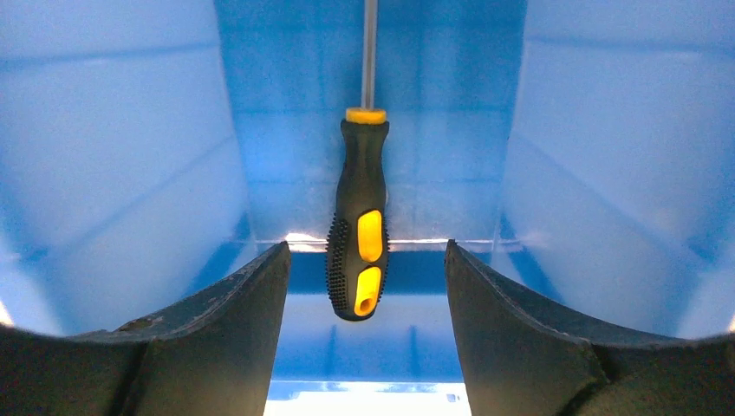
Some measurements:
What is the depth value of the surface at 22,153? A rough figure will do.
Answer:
Relative to the camera, the surface at 22,153 sits at a depth of 0.08 metres.
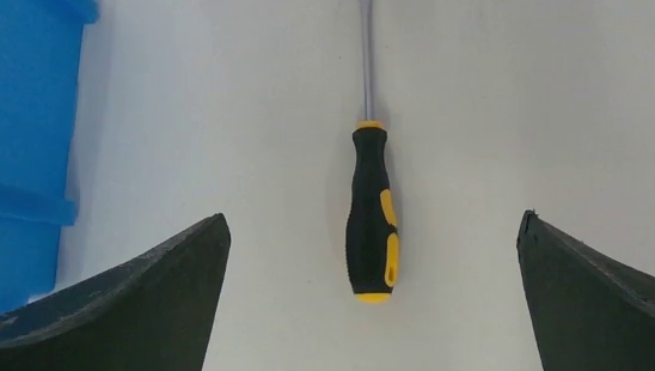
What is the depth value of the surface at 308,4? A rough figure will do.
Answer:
Relative to the camera, the surface at 308,4 sits at a depth of 0.34 metres.
